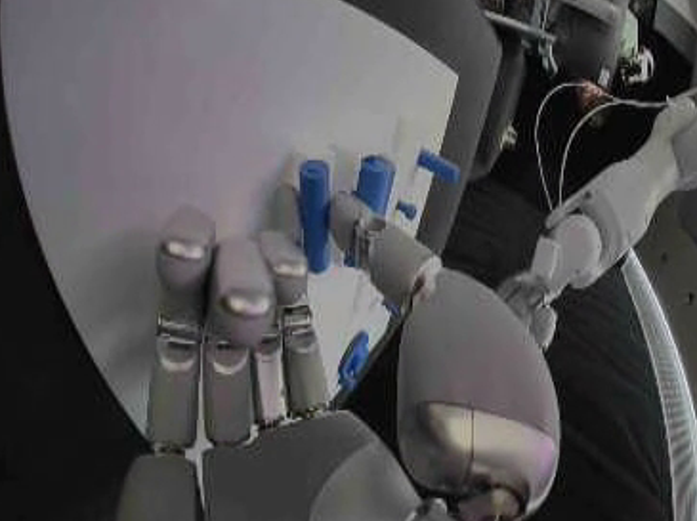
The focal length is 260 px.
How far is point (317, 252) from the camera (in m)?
0.14
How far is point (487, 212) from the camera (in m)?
1.86
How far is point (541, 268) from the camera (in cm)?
32.4
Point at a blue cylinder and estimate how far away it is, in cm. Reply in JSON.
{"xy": [314, 172], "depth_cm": 11.5}
